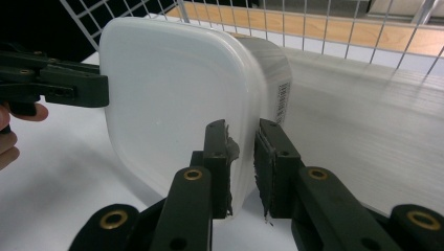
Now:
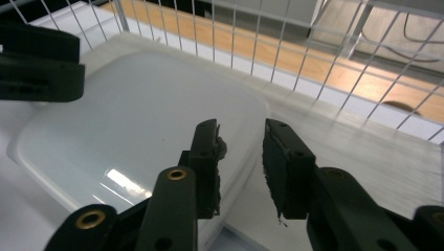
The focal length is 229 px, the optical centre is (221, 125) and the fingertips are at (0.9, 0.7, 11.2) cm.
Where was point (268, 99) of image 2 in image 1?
[319, 69]
